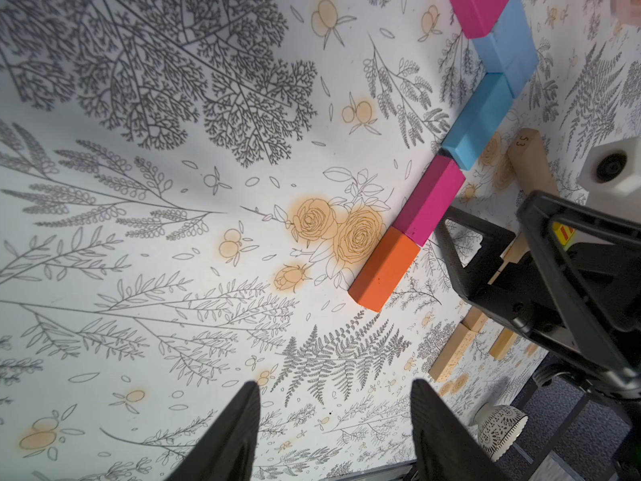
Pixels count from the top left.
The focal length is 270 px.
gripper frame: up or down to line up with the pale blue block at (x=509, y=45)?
up
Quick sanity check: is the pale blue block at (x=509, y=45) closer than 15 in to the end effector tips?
yes
